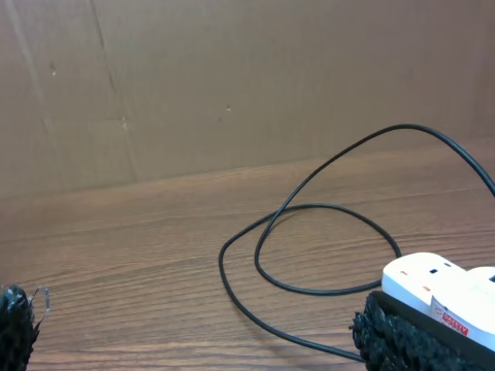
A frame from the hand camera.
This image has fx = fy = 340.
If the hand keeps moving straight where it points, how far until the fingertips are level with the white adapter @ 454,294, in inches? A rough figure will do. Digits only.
5
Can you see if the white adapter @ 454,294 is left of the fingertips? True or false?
False
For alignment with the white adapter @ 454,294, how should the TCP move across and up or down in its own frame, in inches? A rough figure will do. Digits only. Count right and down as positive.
7, 4
